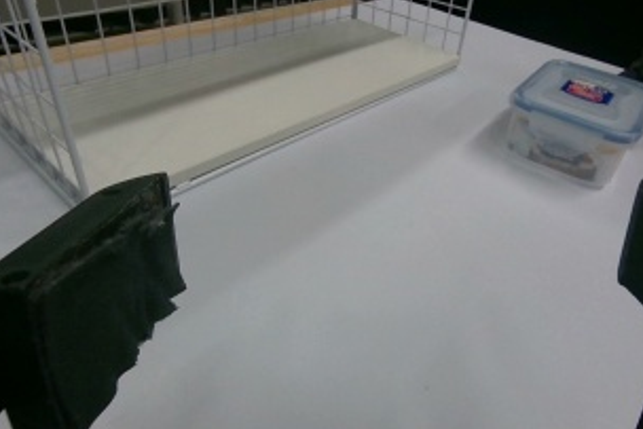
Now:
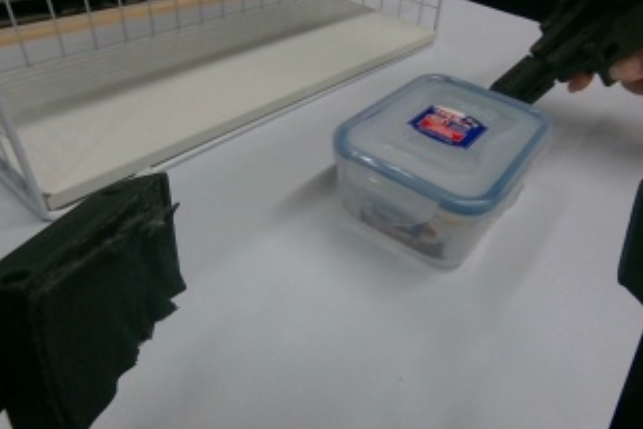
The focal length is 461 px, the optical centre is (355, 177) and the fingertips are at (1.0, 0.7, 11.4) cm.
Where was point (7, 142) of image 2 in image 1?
[64, 152]
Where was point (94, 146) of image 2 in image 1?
[138, 159]
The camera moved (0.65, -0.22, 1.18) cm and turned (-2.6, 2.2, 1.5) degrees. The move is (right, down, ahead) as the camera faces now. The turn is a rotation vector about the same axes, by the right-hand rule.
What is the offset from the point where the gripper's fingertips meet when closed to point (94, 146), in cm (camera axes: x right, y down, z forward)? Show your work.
Match in image 1: (138, 159)
Lens distortion: small
Without the rotation = (138, 159) rotated by (2.6, -2.2, -1.5) degrees = (115, 144)
Shift in x = 115 - 94 = 21 px
Pixels from centre = 115 - 355 = -240 px
Depth = (focal length × move right - pixels from centre × move ahead) / shift = (461 × 0.65 - (-240) × 1.18) / 21 = (299.65 - (-283.2)) / 21 = 582.85 / 21 = 27.8 cm
Right of the camera ≈ -15.9 cm
Down from the camera ≈ -1.9 cm
From the fingertips = (right, down, depth) - fingertips = (-15.9, -1.9, 27.8) - (1.0, 0.7, 11.4) = (-16.9, -2.6, 16.4) cm
Is that point where the fingertips would close? no
